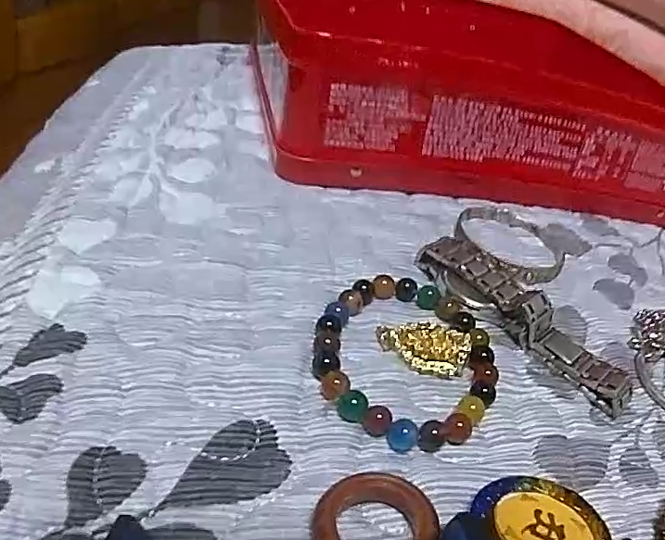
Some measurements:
For this image, determine the depth of the surface at (x=215, y=41). Report lengths in centimetres.
211.7 centimetres
Say the depth of the surface at (x=54, y=169). Report lengths in centimetres.
23.5 centimetres
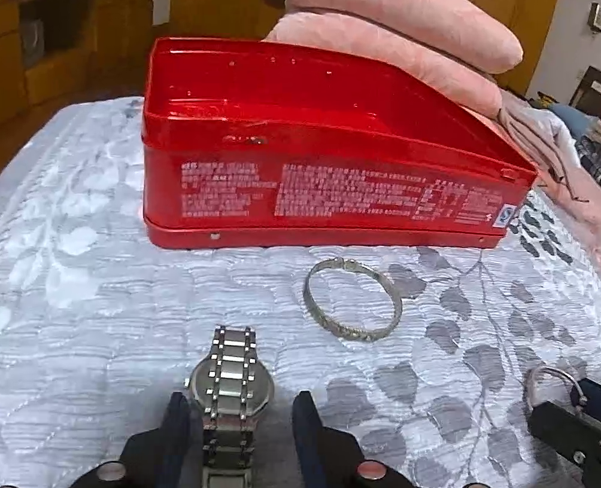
For this image, determine the depth of the surface at (x=15, y=275). Report lengths in centimetres.
13.6 centimetres
Say the depth of the surface at (x=516, y=360). Report lengths in centimetres.
17.2 centimetres
